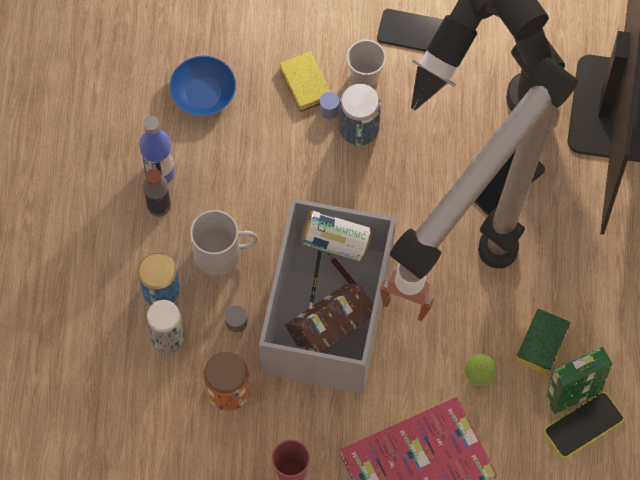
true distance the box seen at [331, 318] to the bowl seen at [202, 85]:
0.63 m
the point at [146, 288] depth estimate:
4.17 m
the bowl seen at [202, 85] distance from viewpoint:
4.43 m
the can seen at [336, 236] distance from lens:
4.11 m
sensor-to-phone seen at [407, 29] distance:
4.47 m
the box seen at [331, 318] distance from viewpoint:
4.09 m
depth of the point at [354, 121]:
4.28 m
